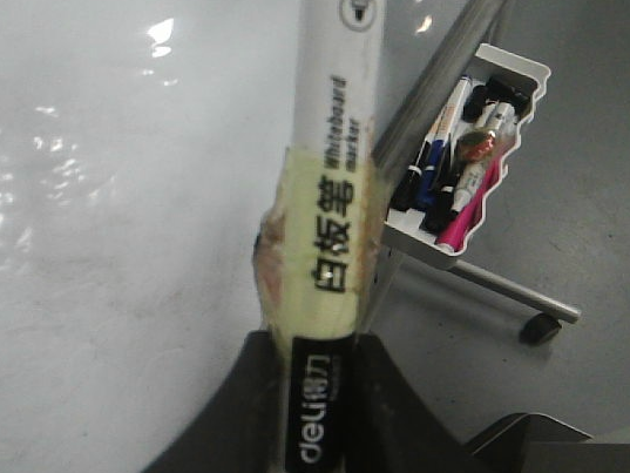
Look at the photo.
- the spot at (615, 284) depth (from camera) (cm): 119.6
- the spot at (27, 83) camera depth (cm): 16.9
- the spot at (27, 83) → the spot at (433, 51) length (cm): 20.3
